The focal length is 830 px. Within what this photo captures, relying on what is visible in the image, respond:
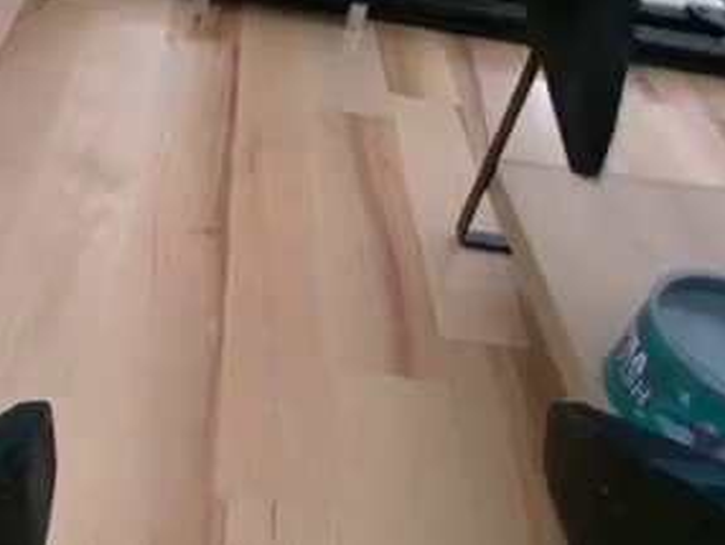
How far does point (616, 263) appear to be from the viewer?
353mm

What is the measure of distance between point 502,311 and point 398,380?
0.07 metres

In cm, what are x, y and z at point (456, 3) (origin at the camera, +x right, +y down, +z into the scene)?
(6.4, -19.0, 60.4)

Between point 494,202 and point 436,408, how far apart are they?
0.10m

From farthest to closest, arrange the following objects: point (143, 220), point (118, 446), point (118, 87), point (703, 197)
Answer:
point (118, 87), point (703, 197), point (143, 220), point (118, 446)

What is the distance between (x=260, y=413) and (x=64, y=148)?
7.11 inches

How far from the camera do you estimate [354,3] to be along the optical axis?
56.1 cm

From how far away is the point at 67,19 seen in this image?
1.602 feet

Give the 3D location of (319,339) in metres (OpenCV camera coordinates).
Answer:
(-0.019, 0.028, 0.341)

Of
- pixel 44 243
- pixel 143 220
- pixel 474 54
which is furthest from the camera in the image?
pixel 474 54

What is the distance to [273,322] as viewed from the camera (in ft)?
1.12

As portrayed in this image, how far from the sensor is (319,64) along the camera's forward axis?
0.52 m

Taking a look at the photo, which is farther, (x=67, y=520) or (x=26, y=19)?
(x=26, y=19)

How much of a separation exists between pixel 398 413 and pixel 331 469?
4.0 cm

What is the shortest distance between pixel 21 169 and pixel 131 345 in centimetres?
12.2

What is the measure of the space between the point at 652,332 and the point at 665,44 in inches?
16.57

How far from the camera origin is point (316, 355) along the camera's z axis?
1.098 ft

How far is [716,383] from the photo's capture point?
265 millimetres

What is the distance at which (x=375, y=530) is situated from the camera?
0.28m

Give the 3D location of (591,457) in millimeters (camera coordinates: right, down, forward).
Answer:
(26, 21, 99)

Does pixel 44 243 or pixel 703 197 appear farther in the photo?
pixel 703 197

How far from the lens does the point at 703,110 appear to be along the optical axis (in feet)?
1.97

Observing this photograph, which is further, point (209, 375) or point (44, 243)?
point (44, 243)
